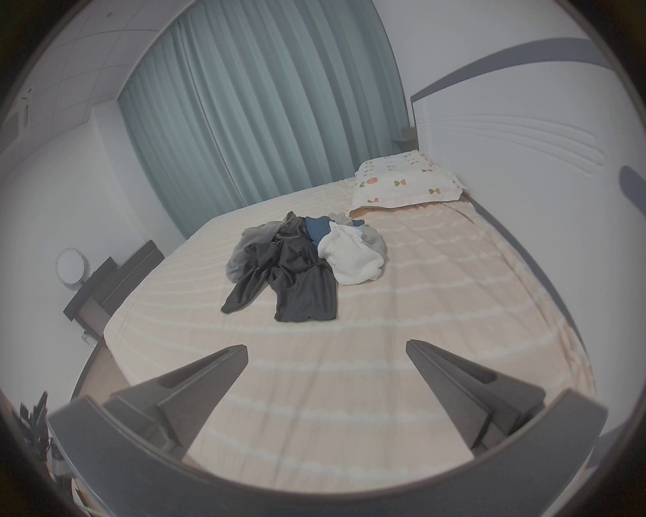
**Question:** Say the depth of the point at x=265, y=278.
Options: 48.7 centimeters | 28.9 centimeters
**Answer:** 48.7 centimeters

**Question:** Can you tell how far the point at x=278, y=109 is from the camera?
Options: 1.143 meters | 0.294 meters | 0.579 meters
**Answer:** 1.143 meters

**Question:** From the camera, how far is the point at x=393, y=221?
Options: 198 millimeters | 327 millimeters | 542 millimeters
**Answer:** 542 millimeters

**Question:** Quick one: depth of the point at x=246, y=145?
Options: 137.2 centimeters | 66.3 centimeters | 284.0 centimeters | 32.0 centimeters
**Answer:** 137.2 centimeters

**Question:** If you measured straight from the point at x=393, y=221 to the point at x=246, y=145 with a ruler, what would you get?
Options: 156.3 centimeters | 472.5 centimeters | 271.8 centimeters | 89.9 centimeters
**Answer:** 156.3 centimeters

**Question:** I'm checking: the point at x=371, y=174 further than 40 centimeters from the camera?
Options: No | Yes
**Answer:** Yes

